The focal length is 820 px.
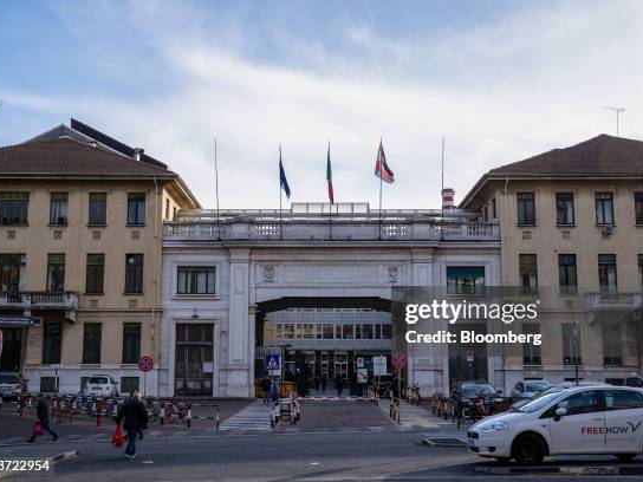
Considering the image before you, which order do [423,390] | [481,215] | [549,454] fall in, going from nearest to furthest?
[549,454], [423,390], [481,215]

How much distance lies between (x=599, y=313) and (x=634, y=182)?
808 cm

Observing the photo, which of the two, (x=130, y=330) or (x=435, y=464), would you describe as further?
(x=130, y=330)

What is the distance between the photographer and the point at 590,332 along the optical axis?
4660 centimetres

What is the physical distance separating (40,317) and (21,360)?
2.67 metres

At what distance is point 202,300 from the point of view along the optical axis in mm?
47541

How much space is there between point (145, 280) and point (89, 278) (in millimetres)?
3391

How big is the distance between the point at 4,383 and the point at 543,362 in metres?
29.8

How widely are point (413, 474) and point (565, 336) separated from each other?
3348cm

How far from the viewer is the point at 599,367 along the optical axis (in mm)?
46222

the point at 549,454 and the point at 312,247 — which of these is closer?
the point at 549,454

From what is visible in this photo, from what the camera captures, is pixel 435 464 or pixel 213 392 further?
pixel 213 392

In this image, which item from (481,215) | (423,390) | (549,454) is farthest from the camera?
(481,215)

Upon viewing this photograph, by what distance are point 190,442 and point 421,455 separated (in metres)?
7.83

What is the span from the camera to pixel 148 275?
1872 inches

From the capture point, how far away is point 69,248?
4774cm

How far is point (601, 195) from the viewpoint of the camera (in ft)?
158

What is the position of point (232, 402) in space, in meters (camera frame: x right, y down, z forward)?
(-4.92, 8.90, 45.09)

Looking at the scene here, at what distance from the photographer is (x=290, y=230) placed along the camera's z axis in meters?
48.0

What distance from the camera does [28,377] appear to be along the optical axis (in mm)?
46409

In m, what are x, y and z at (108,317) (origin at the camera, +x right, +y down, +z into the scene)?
(-12.32, 4.40, 47.23)

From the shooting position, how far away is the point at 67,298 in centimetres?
4633

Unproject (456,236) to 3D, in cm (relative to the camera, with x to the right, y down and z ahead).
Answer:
(805, -25, 4852)
